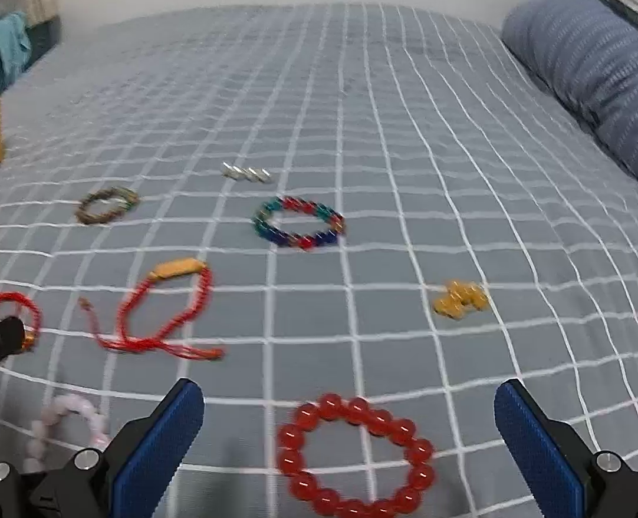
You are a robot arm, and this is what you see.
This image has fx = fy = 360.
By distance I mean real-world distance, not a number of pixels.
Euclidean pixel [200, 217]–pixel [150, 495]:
24.3 cm
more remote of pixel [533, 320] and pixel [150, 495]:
Pixel [533, 320]
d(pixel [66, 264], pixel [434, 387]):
28.6 cm
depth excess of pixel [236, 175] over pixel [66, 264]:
8.7 cm
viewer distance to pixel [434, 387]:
18.8 cm
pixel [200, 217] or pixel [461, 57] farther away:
Pixel [461, 57]
